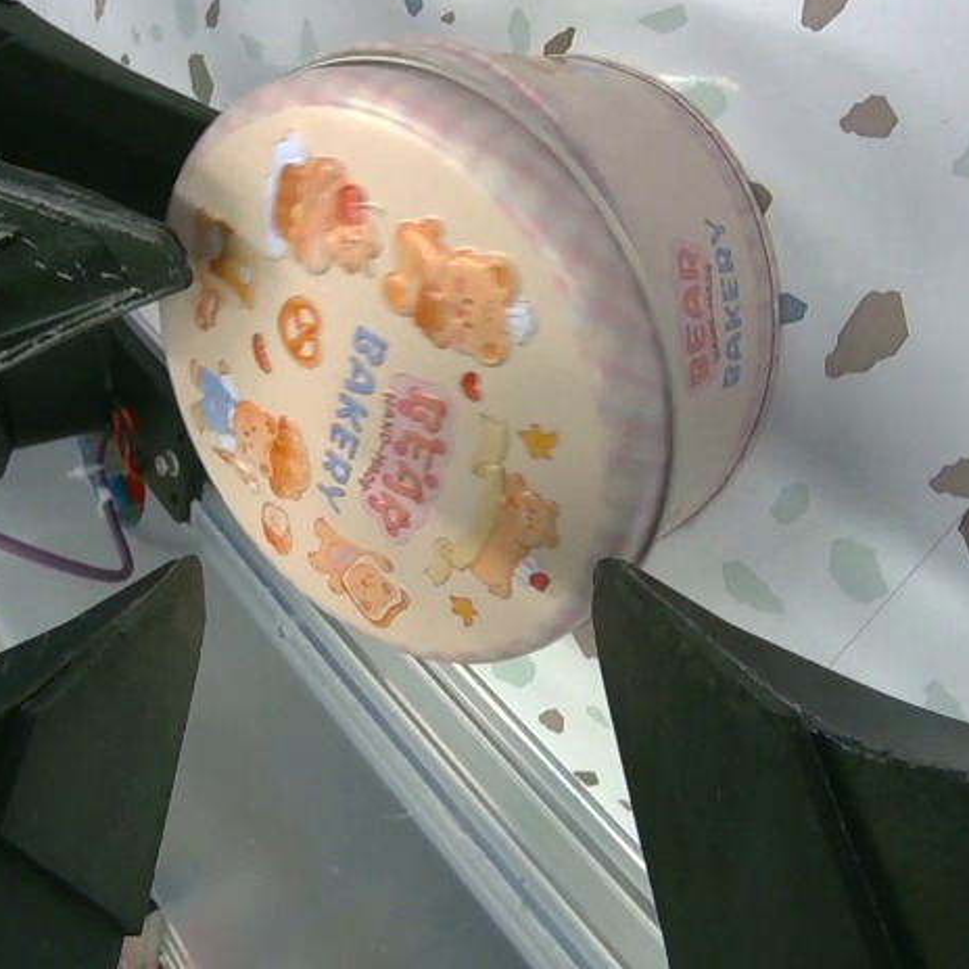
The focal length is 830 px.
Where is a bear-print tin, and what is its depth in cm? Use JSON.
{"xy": [437, 362], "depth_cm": 15.6}
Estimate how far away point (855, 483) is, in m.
0.177
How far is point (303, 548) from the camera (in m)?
0.208
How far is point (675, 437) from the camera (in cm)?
14.5
